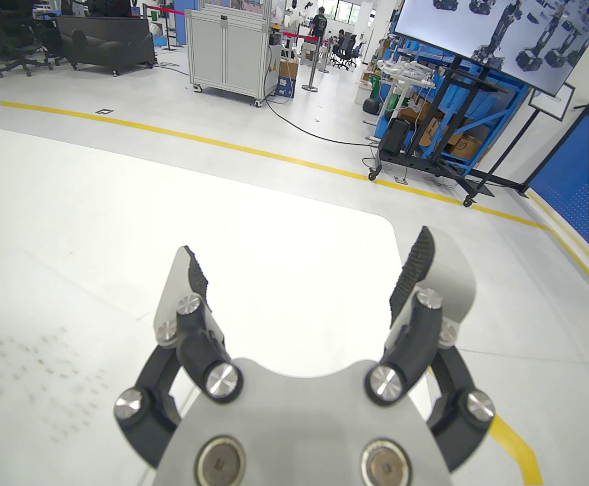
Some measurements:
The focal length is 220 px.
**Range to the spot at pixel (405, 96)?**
254.6 cm

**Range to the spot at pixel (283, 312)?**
27.8 cm

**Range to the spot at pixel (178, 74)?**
342.1 cm

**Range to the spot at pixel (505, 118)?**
210.7 cm

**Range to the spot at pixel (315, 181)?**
187.1 cm

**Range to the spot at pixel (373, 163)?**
231.5 cm

